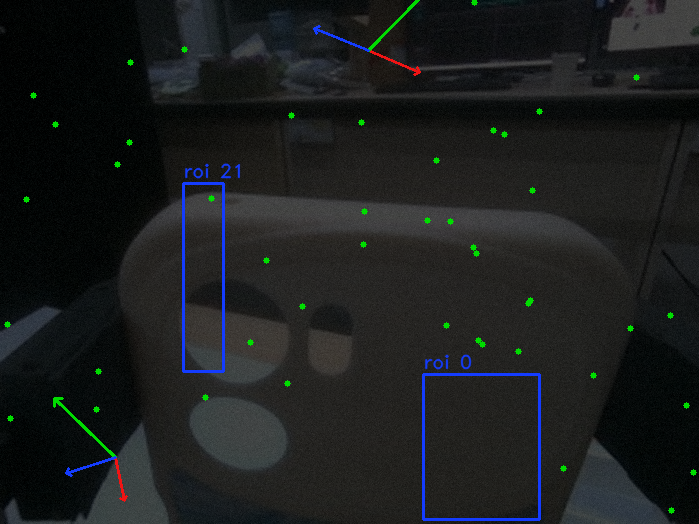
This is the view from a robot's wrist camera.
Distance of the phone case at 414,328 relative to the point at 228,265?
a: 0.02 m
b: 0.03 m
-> b
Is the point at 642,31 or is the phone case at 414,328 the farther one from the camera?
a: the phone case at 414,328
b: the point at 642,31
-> b
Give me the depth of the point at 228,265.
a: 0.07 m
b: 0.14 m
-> a
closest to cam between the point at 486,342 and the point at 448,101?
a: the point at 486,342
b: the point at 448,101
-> a
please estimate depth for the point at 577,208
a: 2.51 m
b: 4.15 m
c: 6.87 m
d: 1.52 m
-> d
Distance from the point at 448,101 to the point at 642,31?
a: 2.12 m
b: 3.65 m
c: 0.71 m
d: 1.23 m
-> c
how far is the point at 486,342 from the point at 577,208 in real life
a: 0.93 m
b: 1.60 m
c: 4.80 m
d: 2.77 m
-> b
